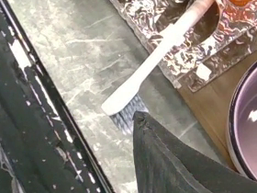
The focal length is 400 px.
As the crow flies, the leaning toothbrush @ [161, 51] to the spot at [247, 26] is 2.1 inches.
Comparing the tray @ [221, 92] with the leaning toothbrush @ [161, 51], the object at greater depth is the tray.
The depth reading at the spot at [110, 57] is 13.9 inches.
